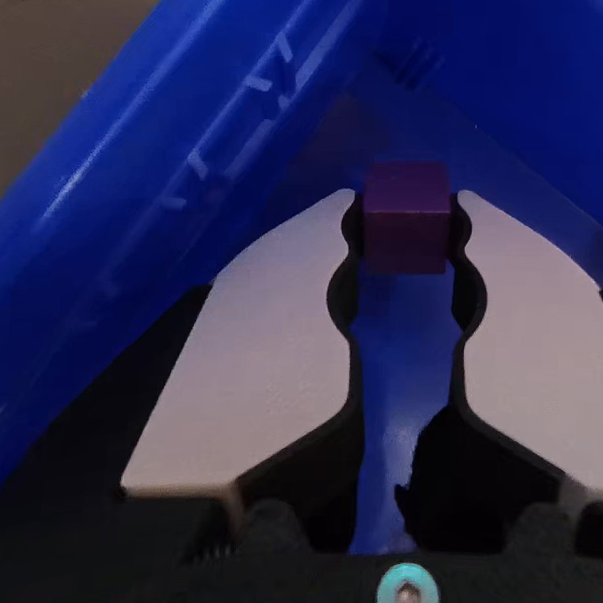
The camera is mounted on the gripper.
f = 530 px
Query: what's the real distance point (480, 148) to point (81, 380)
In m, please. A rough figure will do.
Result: approximately 0.12 m
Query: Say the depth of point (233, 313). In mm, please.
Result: approximately 93 mm
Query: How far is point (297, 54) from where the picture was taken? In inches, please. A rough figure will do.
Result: approximately 4 in
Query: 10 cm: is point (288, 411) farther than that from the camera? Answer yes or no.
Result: no
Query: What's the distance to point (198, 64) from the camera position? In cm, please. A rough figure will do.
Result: approximately 7 cm
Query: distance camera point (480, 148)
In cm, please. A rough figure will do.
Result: approximately 16 cm
